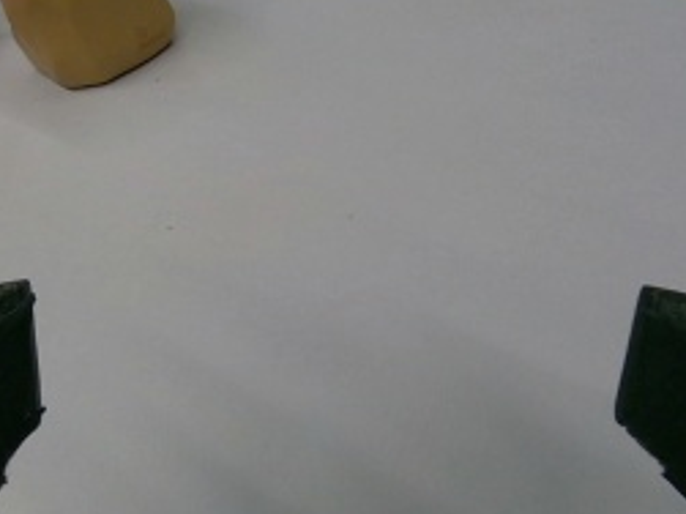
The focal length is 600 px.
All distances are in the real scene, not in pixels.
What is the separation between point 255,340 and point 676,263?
0.135m

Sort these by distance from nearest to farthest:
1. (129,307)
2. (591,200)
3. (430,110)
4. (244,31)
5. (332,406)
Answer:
(332,406) < (129,307) < (591,200) < (430,110) < (244,31)

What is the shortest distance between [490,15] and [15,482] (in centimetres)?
29.3

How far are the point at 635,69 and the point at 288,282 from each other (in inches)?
7.14

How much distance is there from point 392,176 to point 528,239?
56 millimetres

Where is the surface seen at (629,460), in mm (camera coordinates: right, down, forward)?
(72, 51, 160)

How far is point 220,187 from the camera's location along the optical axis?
0.777ft

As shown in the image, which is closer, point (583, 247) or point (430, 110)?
point (583, 247)

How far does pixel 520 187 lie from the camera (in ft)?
0.743

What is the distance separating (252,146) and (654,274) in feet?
0.509

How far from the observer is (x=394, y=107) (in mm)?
264

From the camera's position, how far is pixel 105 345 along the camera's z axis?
19.0 cm

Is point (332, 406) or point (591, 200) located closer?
point (332, 406)

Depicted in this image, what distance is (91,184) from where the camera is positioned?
243mm

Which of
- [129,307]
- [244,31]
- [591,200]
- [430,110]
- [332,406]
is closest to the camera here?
[332,406]

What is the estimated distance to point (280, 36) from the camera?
1.023 feet

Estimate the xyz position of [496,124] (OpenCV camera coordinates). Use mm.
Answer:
(61, -54, 252)

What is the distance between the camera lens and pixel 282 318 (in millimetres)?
194

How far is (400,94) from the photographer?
270mm

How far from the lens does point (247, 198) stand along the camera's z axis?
0.232m

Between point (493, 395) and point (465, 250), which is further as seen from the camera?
point (465, 250)

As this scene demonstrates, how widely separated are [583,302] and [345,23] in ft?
0.653

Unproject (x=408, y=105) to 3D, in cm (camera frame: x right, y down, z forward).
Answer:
(2.8, -6.6, 26.5)
